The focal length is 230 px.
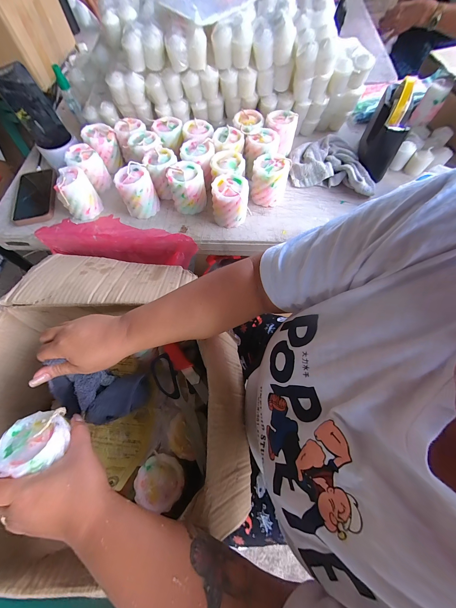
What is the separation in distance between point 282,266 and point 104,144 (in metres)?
0.50

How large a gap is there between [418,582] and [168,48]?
2.399 ft

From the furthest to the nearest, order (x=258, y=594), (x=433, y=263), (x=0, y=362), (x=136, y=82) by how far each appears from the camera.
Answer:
(x=136, y=82) → (x=0, y=362) → (x=258, y=594) → (x=433, y=263)

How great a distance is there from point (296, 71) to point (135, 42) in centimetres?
30.7

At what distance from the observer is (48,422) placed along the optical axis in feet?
0.84

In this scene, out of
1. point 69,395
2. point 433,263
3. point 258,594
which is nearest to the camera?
point 433,263

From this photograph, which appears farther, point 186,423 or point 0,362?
point 0,362

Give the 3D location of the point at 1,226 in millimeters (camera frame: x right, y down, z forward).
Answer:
(-480, -164, 469)

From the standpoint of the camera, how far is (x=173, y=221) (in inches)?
18.72

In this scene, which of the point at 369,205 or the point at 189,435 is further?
the point at 189,435

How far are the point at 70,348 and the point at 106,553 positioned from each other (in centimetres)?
20.2

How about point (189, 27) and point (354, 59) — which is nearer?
point (189, 27)

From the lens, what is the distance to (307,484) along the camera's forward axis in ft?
0.62

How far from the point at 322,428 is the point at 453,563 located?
0.09m

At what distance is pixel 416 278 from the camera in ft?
0.57

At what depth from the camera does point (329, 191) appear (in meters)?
0.51

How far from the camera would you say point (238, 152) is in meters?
0.46

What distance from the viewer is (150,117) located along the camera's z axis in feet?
1.74

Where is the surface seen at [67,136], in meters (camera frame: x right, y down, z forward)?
(-0.385, -0.401, 0.538)

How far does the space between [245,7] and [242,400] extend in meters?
0.74

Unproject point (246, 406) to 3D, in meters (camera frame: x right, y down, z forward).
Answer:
(0.032, 0.187, 0.412)

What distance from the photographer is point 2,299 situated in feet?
1.13

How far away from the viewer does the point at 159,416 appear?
425mm
